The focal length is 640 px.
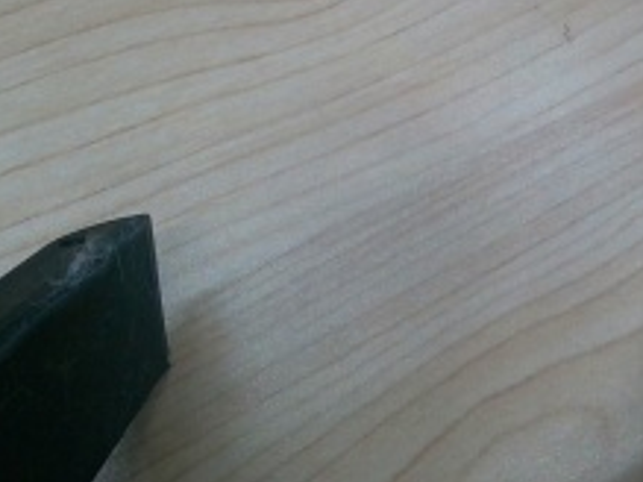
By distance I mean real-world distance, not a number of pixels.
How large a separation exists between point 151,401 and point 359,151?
0.05 metres

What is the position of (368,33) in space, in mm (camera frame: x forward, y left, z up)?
(119, -9, 39)

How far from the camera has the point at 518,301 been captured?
0.10 metres

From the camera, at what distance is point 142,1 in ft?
0.42

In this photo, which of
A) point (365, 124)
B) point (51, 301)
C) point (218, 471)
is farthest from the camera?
point (365, 124)

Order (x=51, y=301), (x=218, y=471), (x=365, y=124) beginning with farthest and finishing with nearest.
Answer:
(x=365, y=124) → (x=218, y=471) → (x=51, y=301)

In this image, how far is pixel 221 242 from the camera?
10.5 centimetres

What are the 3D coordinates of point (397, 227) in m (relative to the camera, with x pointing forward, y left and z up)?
(0.103, -0.013, 0.002)

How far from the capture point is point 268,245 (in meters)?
0.10

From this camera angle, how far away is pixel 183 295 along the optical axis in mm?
102

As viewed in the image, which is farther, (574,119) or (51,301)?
(574,119)

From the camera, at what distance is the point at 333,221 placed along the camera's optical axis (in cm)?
10.4

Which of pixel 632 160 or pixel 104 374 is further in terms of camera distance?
pixel 632 160

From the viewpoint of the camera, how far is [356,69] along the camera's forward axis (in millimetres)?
116

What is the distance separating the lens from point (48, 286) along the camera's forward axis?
7.1cm

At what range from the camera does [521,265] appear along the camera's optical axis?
0.320 feet

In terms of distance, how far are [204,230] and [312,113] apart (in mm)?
28

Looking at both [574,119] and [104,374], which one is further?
[574,119]

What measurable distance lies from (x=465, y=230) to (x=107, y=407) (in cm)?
5.7

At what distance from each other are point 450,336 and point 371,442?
0.02 metres

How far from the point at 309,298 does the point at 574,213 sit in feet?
0.15

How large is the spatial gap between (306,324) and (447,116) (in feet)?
0.14

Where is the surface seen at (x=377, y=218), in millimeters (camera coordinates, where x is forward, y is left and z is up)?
(104, -9, 4)
